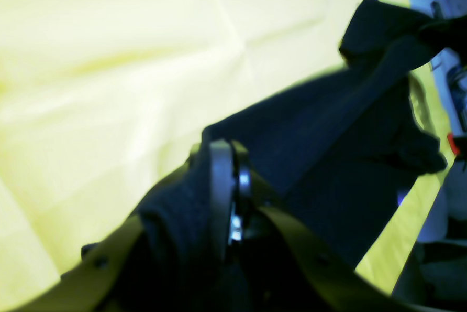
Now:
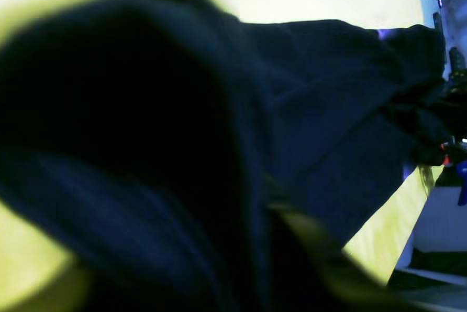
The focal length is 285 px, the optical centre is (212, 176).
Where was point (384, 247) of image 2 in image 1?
[385, 267]
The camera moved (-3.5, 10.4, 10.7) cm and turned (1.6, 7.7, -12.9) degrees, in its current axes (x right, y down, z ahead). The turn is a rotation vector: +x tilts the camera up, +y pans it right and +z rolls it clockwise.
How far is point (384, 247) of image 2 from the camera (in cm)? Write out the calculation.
Match in image 1: (385, 267)
Lens distortion: small
With the camera's turn undone = (385, 267) rotated by (-1.6, -7.7, 12.9) degrees = (315, 300)
Disparity in x = 315 - 384 = -69 px
Pixels from centre = 315 - 212 = 103 px
Depth = (focal length * move right - pixels from centre * move ahead) / disparity = (285 * (-3.5) - 103 * 10.7) / (-69) = (-997.5 - 1102.1) / (-69) = -2099.6 / (-69) = 30.4 cm
